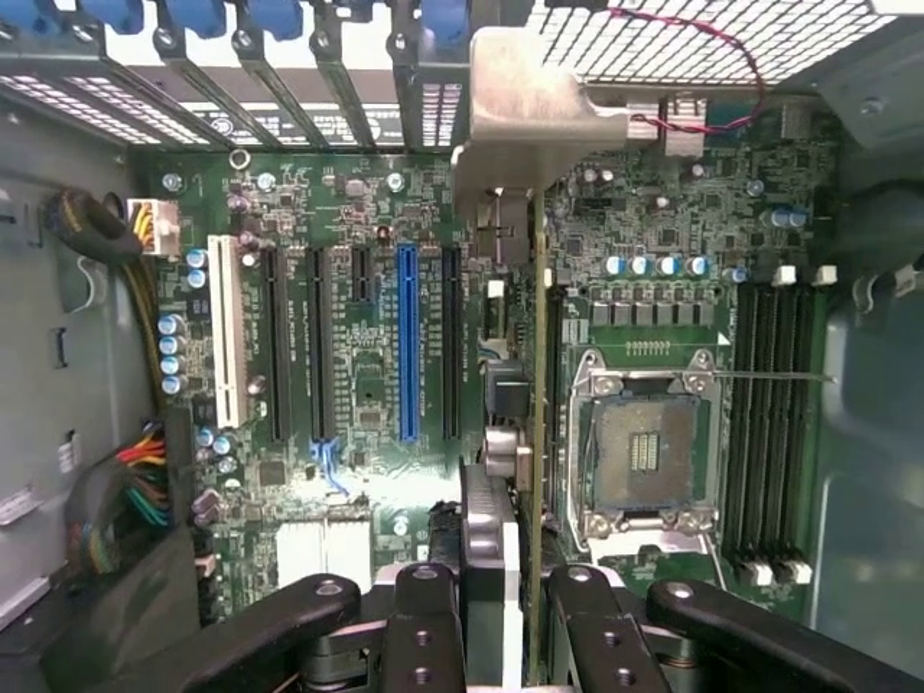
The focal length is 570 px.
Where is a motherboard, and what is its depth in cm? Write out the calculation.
Location: (348, 332)
Edge pixels: (172, 400), (812, 368)
Size in pixels = √((812 − 172)² + (400 − 368)²) = 641 px
Physical size ≈ 31.0 cm
Distance from the camera = focal length × physical size ÷ size in pixels = 570 × 31.0 ÷ 641 = 27.6 cm
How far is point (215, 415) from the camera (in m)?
0.265
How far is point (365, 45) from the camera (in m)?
0.152
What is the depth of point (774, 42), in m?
0.182
